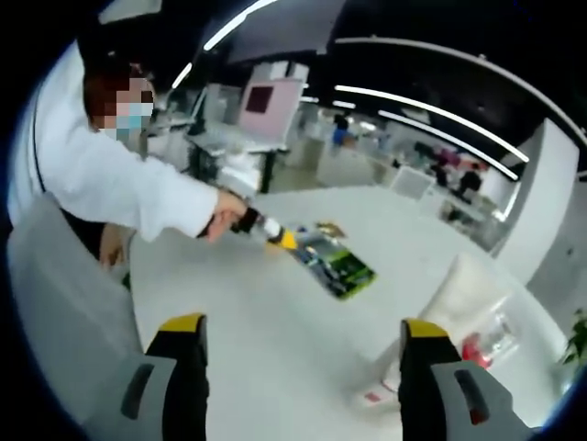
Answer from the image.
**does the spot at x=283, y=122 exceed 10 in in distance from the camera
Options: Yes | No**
Yes

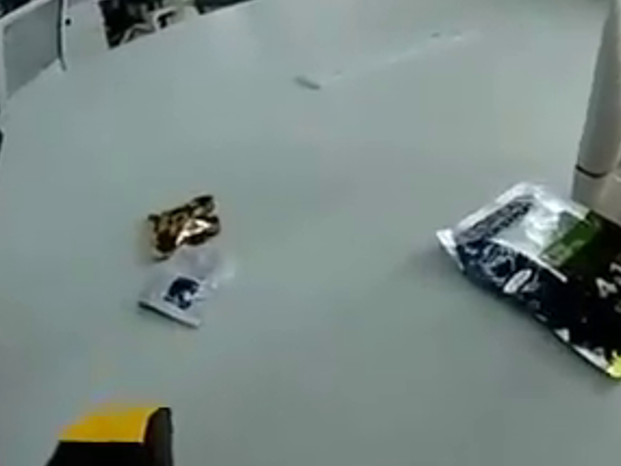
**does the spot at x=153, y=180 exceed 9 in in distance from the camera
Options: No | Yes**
Yes

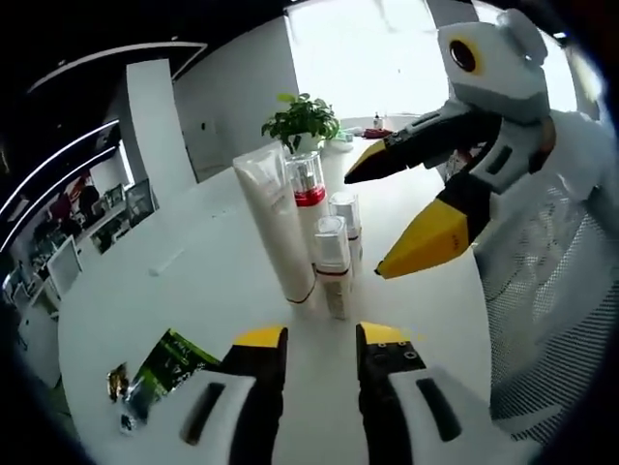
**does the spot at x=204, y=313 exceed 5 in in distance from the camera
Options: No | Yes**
Yes

